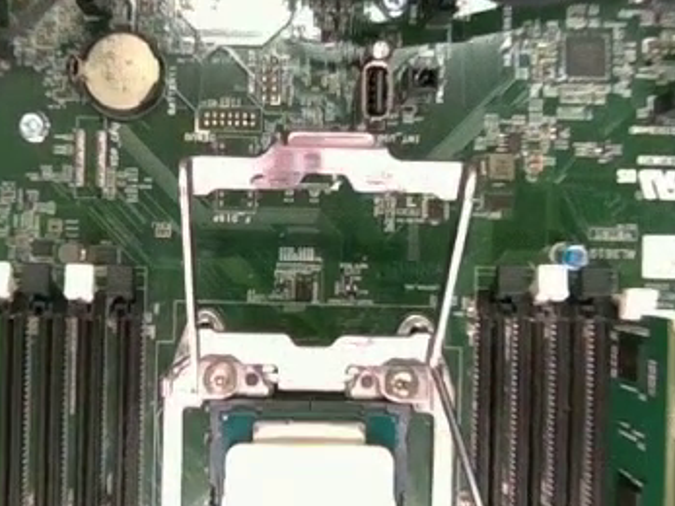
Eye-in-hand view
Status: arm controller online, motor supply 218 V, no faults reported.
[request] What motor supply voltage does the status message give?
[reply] It gives 218 V.
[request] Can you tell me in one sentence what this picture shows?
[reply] It shows a close-up of a green computer circuit board with a processor socket in a metal frame, long memory slots on both sides and a round coin battery near the top left.
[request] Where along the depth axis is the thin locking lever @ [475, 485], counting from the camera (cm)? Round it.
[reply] 21
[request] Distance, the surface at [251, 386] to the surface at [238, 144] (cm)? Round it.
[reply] 6
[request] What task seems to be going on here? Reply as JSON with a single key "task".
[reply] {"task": "installing or removing a processor on a computer motherboard"}
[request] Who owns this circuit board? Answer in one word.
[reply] Unknown
